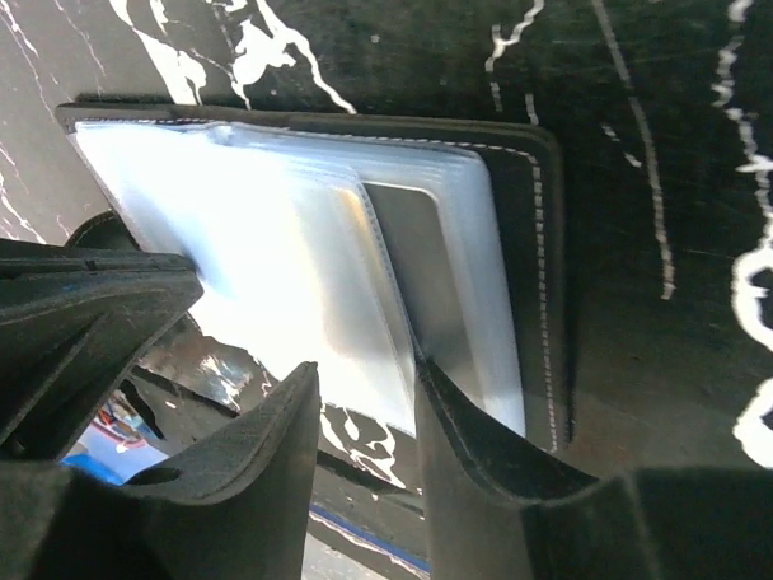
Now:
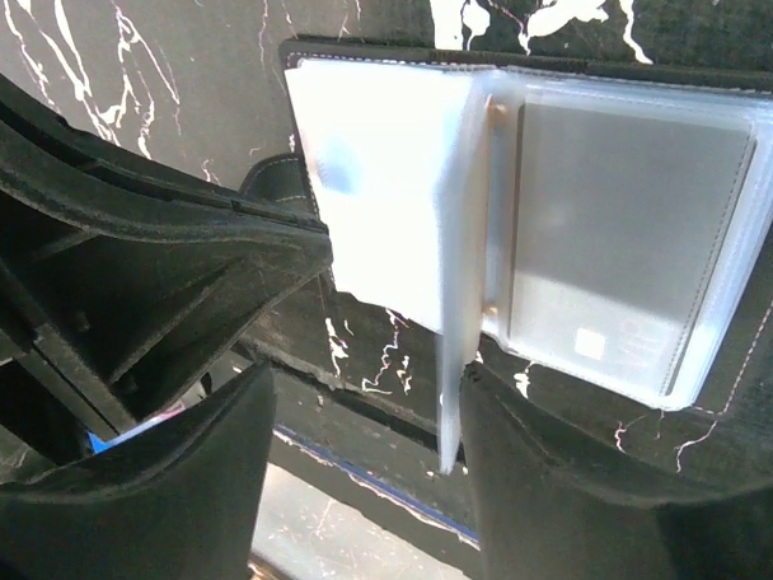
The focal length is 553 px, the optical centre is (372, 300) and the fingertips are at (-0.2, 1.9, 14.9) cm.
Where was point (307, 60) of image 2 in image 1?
[81, 124]
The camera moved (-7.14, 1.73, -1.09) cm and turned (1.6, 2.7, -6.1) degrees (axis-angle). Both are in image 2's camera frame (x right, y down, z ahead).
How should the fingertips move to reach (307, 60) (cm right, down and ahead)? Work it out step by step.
Same point in image 1: (81, 124)
Lens distortion: small
With the camera's turn undone = (81, 124) rotated by (-1.6, -2.7, 6.1) degrees = (70, 105)
Parallax in x = 70 - 307 = -237 px
Pixels from centre = 70 - 372 = -302 px
Depth = (focal length * move right - pixels from centre * move ahead) / parallax = (553 * (-7.14) - (-302) * (-1.09)) / (-237) = (-3948.42 - 329.18) / (-237) = -4277.6 / (-237) = 18.0 cm
Right of the camera = (x - centre x) * depth / focal length = (307 - 372) * 18.0 / 553 = -2.1 cm
Down from the camera = (y - centre y) * depth / focal length = (60 - 300) * 18.0 / 553 = -7.8 cm
From the fingertips = (right, down, depth) - fingertips = (-2.1, -7.8, 18.0) - (-0.2, 1.9, 14.9) = (-1.9, -9.7, 3.1) cm
Between the fingers? no
